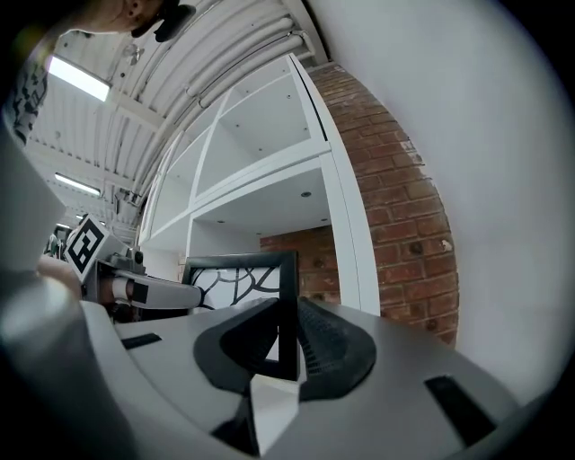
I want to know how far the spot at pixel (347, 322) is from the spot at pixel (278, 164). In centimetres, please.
17.3
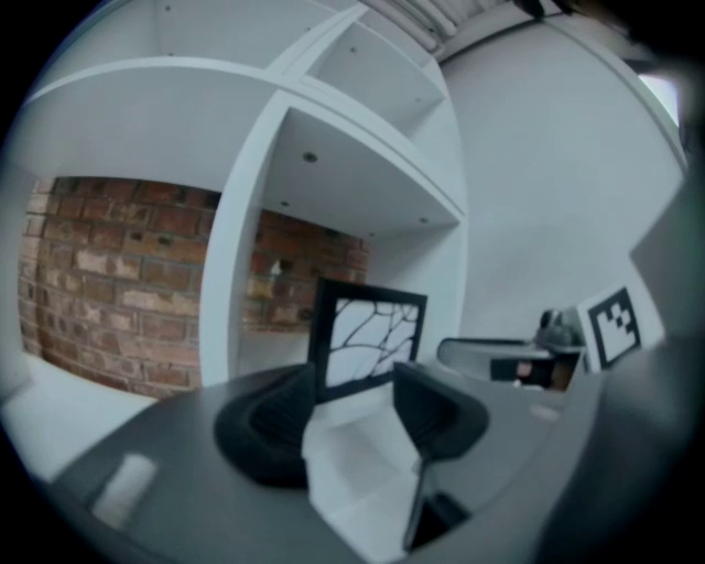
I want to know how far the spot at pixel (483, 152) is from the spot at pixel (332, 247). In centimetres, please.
68.7
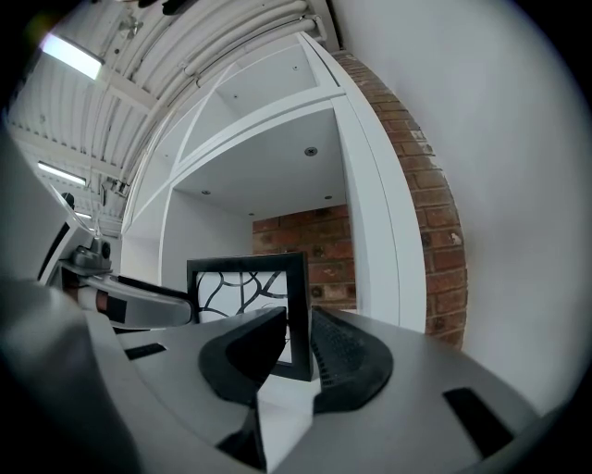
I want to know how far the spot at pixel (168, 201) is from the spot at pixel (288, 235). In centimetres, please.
32.2
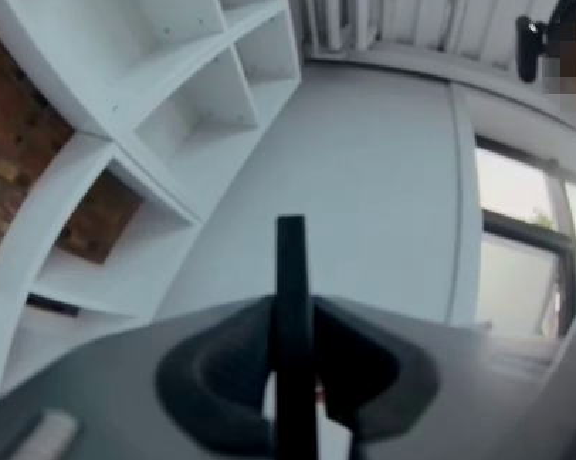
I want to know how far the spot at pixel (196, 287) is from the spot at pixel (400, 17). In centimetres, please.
202.0
